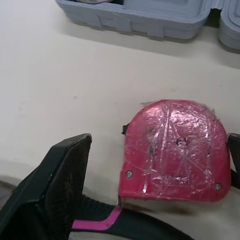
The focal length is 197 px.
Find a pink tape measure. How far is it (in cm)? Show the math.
Location: (174, 149)
Opposite edges: (124, 147), (228, 152)
Apparent size = sqrt((228 - 124)^2 + (152 - 147)^2) = 104 px
Physical size ≈ 5.3 cm
Distance from the camera = focal length * physical size / apparent size = 197 * 5.3 / 104 = 10.0 cm
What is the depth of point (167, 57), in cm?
14.2
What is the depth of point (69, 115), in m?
0.13
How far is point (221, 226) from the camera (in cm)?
10.0
